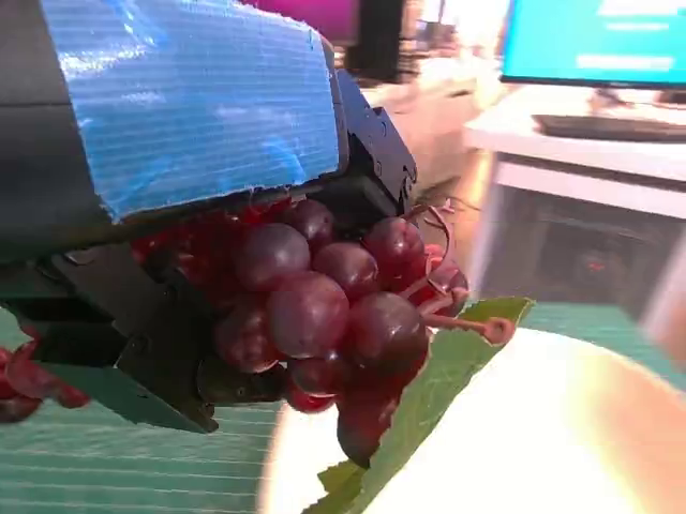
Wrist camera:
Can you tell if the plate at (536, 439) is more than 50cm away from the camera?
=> No.
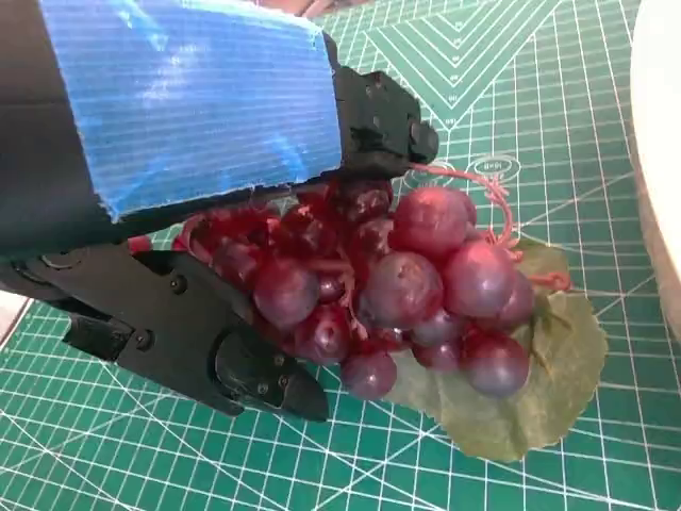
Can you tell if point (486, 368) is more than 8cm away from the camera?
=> Yes.
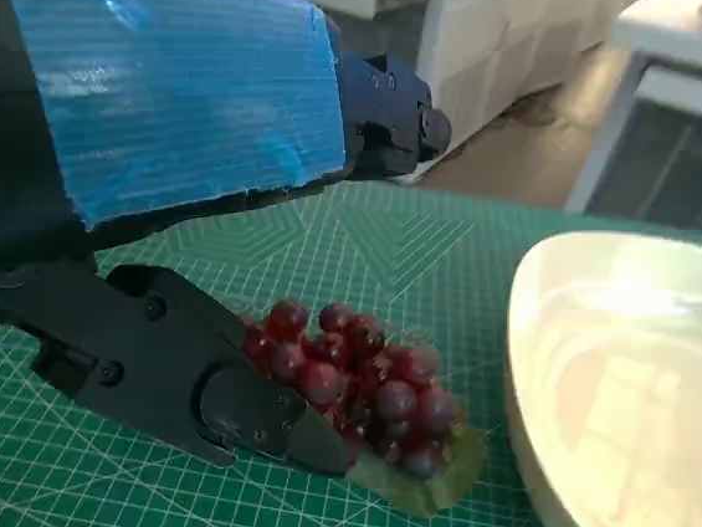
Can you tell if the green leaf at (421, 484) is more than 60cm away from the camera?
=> No.
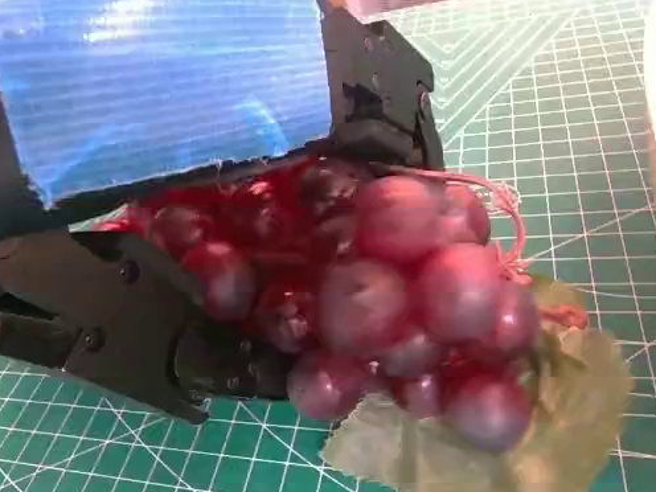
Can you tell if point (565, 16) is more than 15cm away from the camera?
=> Yes.
